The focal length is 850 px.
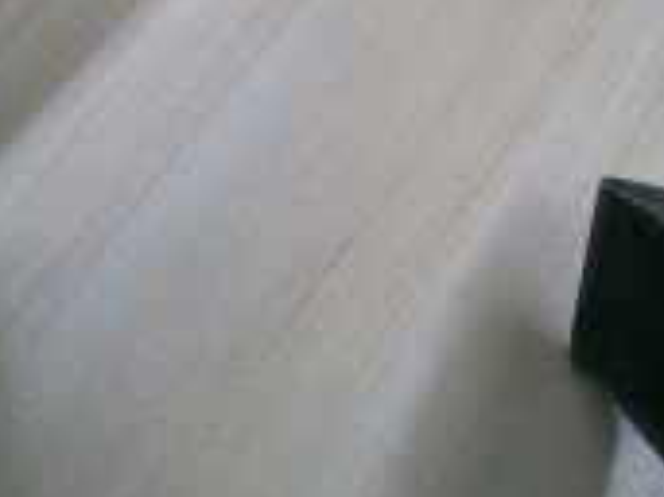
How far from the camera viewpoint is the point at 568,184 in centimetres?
12.2

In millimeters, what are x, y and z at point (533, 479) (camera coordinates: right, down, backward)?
(22, 26, -105)

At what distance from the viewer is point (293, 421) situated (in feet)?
0.335

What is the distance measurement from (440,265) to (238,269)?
26mm

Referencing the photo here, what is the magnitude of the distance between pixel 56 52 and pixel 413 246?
0.189ft

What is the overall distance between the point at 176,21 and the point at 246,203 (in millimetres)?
32

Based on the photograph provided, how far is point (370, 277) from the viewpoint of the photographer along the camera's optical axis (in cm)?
11.1

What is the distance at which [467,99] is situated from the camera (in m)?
0.125

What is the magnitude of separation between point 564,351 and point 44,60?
80 millimetres

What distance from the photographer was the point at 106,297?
104mm

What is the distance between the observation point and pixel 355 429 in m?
0.103

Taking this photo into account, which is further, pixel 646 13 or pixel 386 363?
pixel 646 13

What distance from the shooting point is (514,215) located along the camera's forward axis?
0.118 metres

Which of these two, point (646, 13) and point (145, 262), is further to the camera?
point (646, 13)

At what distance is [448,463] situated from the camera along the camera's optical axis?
10.4cm

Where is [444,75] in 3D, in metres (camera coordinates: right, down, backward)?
(0.016, -0.025, -0.126)

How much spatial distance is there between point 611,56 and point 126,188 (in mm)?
75

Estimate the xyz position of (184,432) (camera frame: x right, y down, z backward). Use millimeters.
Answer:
(-17, 22, -99)

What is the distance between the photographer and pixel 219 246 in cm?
11.0

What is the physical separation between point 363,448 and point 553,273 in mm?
35
